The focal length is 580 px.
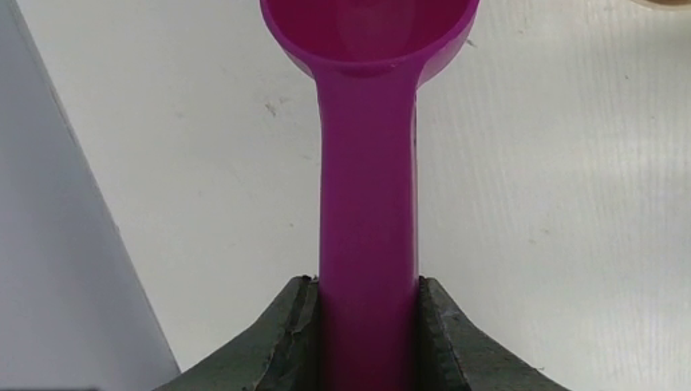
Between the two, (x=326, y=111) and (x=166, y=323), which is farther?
(x=166, y=323)

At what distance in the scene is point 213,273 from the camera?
0.468 meters

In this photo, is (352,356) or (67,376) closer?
(352,356)

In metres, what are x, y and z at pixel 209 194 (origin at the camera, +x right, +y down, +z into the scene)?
(-0.100, 0.000, 0.436)

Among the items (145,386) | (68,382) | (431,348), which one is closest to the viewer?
(431,348)

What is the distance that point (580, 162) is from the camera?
345 mm

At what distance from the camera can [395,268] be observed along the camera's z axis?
12.5 cm

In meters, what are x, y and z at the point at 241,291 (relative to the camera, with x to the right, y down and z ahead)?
(-0.082, 0.077, 0.467)

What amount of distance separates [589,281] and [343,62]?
0.302 metres

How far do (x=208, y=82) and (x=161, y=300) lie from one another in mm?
204

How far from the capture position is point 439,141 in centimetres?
36.5

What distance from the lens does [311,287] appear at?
0.427 ft

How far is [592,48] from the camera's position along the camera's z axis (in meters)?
0.317

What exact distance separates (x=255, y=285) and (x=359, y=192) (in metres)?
0.346

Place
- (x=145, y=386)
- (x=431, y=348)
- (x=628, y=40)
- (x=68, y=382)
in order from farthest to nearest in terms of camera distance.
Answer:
(x=145, y=386)
(x=68, y=382)
(x=628, y=40)
(x=431, y=348)

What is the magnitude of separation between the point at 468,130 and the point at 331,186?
241 millimetres

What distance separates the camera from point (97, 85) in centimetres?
42.3

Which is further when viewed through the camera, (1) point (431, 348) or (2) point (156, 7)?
(2) point (156, 7)

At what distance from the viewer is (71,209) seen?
19.20 inches

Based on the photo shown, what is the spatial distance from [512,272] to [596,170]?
0.296 feet

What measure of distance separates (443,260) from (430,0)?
277mm

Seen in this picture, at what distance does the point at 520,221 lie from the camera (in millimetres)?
372

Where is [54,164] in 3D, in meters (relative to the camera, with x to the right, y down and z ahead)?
(-0.229, -0.024, 0.470)
